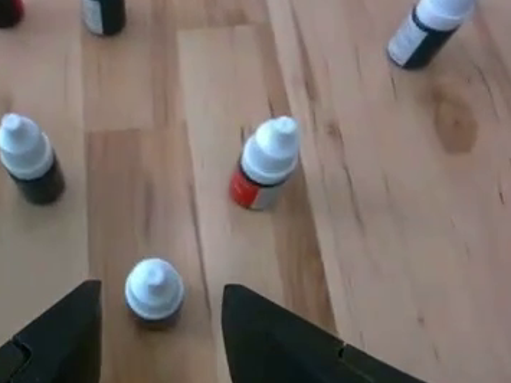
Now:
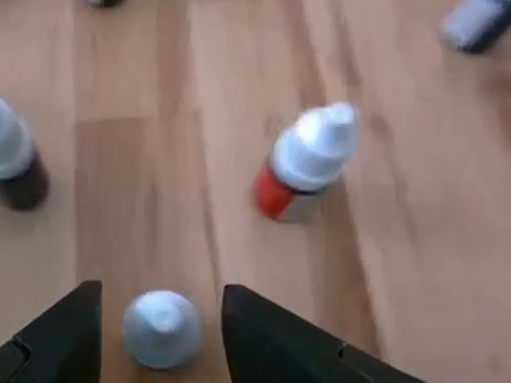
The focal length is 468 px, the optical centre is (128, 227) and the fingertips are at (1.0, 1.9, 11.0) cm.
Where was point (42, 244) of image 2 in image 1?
[60, 231]
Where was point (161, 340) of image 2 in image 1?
[154, 298]
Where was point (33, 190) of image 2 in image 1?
[53, 188]
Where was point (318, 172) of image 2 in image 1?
[274, 169]
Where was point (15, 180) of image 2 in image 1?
[38, 180]
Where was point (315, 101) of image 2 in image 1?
[281, 112]
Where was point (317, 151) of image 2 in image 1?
[270, 154]
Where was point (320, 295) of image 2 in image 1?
[284, 270]
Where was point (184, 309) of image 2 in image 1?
[171, 275]
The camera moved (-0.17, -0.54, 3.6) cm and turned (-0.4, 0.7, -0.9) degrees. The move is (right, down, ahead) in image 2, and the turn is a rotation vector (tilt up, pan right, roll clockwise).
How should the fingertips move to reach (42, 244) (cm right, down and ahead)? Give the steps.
In image 1: (60, 231)
Lens distortion: small
With the camera's turn undone = (60, 231) rotated by (0.4, -0.7, 0.9) degrees = (54, 227)
Disparity in y = 227 - 244 = -17 px
Pixels from centre = 227 - 227 = 0 px
Depth = (focal length · move down - pixels from centre · move ahead) / disparity = (468 · (-0.54) - 0 · 3.6) / (-17) = (-252.72 - 0) / (-17) = -252.72 / (-17) = 14.9 cm
Right of the camera = (x - centre x) · depth / focal length = (42 - 128) · 14.9 / 468 = -2.7 cm
Down from the camera = (y - centre y) · depth / focal length = (244 - 227) · 14.9 / 468 = 0.5 cm
Offset = (right, down, depth) - fingertips = (-2.7, 0.5, 14.9) - (1.0, 1.9, 11.0) = (-3.7, -1.4, 3.9) cm
Would the fingertips close on that exact spot? no
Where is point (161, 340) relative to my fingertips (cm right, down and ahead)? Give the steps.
In image 1: (154, 298)
Lens distortion: small
With the camera's turn undone = (154, 298) rotated by (0.4, -0.7, 0.9) degrees = (147, 295)
Disparity in y = 295 - 340 = -45 px
Pixels from centre = 295 - 227 = 68 px
Depth = (focal length · move down - pixels from centre · move ahead) / disparity = (468 · (-0.54) - 68 · 3.6) / (-45) = (-252.72 - 244.8) / (-45) = -497.52 / (-45) = 11.1 cm
Right of the camera = (x - centre x) · depth / focal length = (161 - 128) · 11.1 / 468 = 0.8 cm
Down from the camera = (y - centre y) · depth / focal length = (340 - 227) · 11.1 / 468 = 2.7 cm
Offset = (right, down, depth) - fingertips = (0.8, 2.7, 11.1) - (1.0, 1.9, 11.0) = (-0.2, 0.8, 0.1) cm
Would the fingertips close on that exact spot? yes
